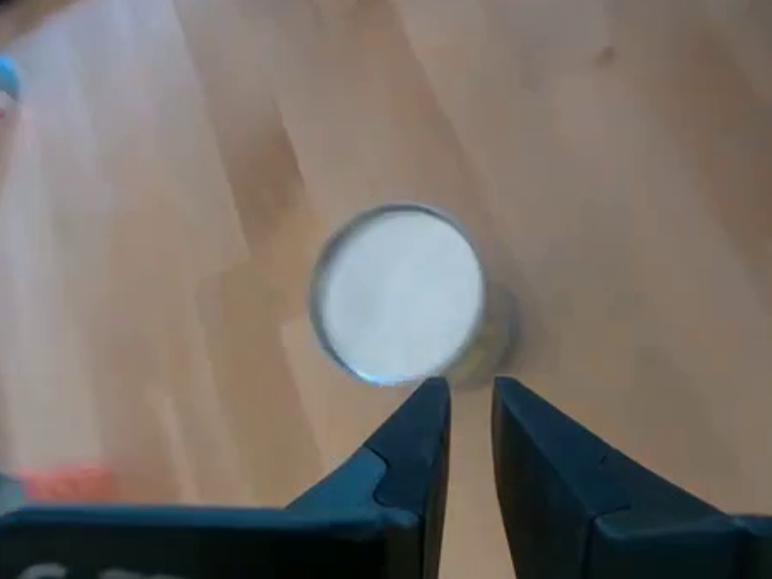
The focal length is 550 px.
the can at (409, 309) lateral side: left
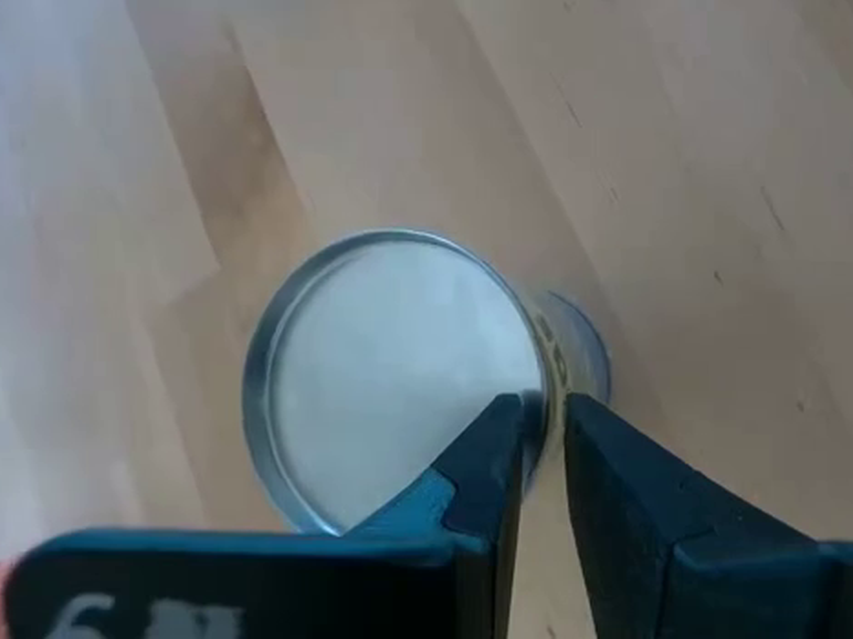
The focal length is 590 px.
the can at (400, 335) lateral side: left
